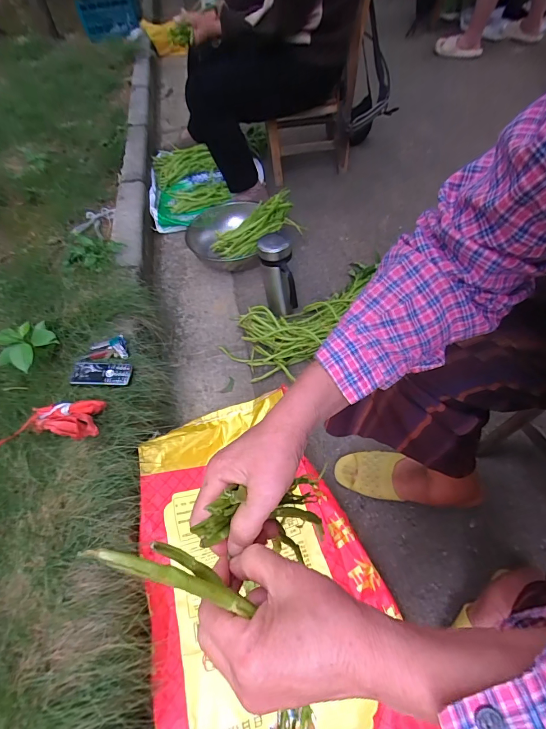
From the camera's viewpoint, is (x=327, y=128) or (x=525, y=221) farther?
(x=327, y=128)

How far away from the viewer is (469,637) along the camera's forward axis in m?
0.21

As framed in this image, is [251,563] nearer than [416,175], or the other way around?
[251,563]

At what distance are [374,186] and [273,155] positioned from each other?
1.298 ft

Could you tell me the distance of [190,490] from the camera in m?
0.74

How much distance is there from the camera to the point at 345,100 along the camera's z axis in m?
1.16

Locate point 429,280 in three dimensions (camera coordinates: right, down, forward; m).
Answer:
(0.138, -0.074, 0.317)

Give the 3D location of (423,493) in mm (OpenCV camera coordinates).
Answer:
(273, 232, 650)

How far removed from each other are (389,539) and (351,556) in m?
0.09

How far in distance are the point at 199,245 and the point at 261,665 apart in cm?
120.5

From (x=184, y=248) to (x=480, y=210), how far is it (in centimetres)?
117.0

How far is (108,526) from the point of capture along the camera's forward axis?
1.978 feet

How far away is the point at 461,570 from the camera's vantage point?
64.0 centimetres

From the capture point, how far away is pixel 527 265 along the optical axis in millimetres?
287

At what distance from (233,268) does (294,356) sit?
0.41 metres

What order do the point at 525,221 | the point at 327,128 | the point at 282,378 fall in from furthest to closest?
the point at 327,128
the point at 282,378
the point at 525,221

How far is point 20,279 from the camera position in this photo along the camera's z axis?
110.6cm

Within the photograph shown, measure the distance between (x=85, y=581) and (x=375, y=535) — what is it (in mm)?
506

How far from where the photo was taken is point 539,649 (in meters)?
0.20

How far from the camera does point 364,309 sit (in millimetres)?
333

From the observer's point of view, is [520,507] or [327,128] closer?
[520,507]

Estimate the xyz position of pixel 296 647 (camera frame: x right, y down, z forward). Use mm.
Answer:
(14, 165, 211)

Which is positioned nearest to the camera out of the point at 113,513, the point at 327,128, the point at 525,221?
the point at 525,221
